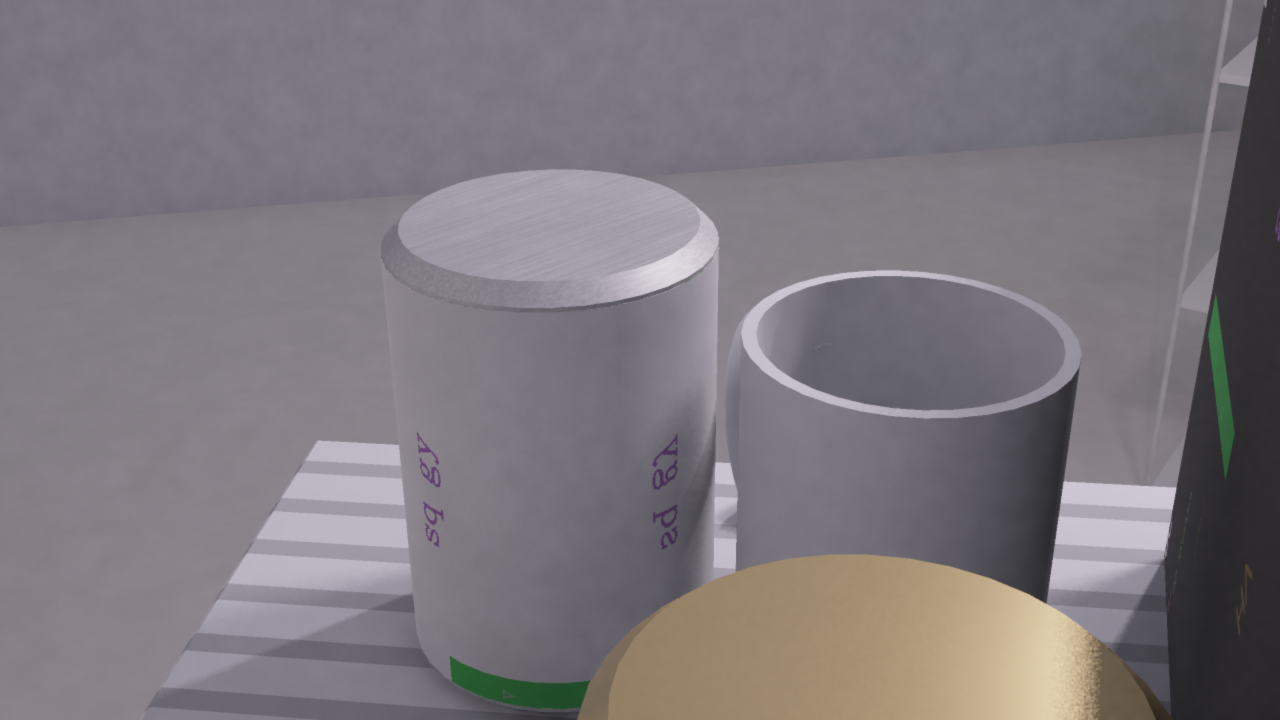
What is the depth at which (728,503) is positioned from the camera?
42.6 centimetres

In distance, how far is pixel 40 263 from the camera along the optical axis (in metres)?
2.94

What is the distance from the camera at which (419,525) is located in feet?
1.10

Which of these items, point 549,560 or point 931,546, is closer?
point 931,546

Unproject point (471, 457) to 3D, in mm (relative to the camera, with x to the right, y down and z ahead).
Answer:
(-36, 21, 313)

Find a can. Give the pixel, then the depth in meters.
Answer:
[551, 421], 0.305 meters

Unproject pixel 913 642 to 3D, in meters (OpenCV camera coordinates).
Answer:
(0.035, 0.036, 0.192)

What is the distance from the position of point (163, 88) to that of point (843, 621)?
10.133 ft

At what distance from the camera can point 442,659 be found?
1.142 ft

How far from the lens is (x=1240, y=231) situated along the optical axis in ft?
1.06

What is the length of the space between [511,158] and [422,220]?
2.98m

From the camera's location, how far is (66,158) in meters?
3.08

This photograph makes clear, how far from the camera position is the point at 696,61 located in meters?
3.26

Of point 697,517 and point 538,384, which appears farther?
point 697,517

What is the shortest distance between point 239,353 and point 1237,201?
2.39 meters

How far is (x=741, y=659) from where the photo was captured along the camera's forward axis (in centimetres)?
18.9

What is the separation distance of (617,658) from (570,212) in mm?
156
